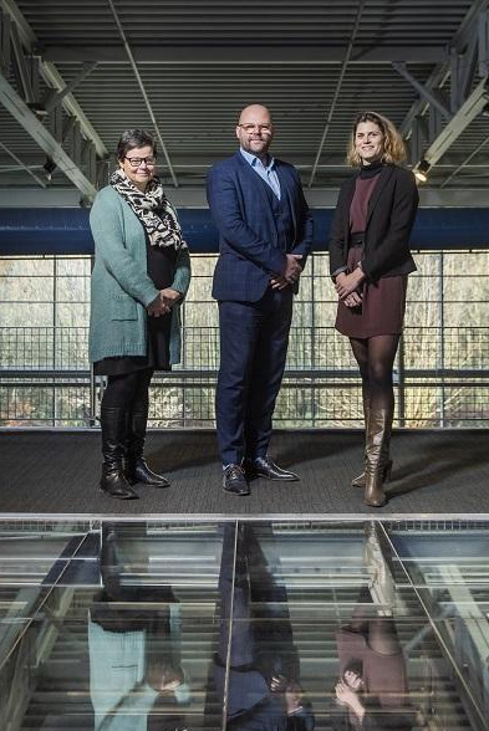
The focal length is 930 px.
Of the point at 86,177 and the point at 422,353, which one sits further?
the point at 422,353

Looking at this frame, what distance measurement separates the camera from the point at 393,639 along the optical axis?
1743 mm

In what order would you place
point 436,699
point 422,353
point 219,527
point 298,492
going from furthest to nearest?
1. point 422,353
2. point 298,492
3. point 219,527
4. point 436,699

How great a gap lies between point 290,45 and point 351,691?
20.7 feet

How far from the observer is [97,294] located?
133 inches

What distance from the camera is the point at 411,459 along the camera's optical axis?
4.19 m

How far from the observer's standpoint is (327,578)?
220 centimetres

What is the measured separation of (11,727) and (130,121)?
8.66 meters

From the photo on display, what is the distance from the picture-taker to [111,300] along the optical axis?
3310 mm

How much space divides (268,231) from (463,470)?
4.34 ft

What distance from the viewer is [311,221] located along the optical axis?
3.58 m

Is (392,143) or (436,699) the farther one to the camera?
(392,143)

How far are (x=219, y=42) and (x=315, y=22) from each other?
2.64ft

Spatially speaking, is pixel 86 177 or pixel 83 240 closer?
pixel 83 240

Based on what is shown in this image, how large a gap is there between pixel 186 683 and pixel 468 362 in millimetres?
14656

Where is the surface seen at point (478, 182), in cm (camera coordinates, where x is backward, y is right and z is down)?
(-1240, 314, -247)

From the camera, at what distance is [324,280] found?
1387cm

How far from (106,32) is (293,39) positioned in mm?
1394

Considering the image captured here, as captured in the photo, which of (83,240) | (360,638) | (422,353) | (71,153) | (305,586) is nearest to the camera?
(360,638)

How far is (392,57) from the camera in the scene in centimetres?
711

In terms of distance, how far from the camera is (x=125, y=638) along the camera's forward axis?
175 cm

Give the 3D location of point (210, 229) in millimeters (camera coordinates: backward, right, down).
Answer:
(-7709, -281, -1139)

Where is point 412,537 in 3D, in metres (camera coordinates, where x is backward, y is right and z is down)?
(-2.65, 0.48, 0.49)
